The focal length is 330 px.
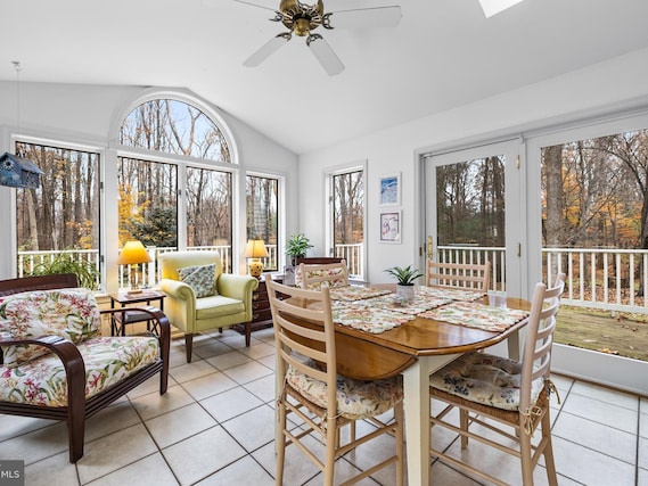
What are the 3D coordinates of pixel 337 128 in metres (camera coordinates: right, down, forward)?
(0.17, -1.49, 4.26)

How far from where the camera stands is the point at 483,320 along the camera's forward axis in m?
1.63

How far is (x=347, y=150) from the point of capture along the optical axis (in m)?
4.53

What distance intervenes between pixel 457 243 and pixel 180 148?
356cm

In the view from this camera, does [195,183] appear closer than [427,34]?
No

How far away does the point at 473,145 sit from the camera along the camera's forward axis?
342 cm

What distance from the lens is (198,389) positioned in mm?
2569

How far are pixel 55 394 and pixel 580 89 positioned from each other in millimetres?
4165

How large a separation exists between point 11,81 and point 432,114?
4.09 meters

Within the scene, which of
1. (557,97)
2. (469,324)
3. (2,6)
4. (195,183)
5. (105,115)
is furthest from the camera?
(195,183)

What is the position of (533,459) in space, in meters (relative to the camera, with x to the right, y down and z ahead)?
(0.84, 0.88, 1.37)

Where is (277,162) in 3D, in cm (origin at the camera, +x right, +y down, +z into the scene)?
(-72, -124, 499)

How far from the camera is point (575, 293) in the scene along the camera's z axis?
3.09 m

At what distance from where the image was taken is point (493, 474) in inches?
67.4

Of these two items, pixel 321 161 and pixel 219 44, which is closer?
pixel 219 44

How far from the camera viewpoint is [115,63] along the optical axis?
2.97 metres

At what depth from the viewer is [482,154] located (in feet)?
11.1

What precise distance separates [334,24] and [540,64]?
1.78 meters

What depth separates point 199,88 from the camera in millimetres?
3862

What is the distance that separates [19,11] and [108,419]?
278cm

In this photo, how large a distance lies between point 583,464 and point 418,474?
115 centimetres

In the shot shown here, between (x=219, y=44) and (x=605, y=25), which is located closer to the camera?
(x=605, y=25)

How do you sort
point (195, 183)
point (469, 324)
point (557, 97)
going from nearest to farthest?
1. point (469, 324)
2. point (557, 97)
3. point (195, 183)
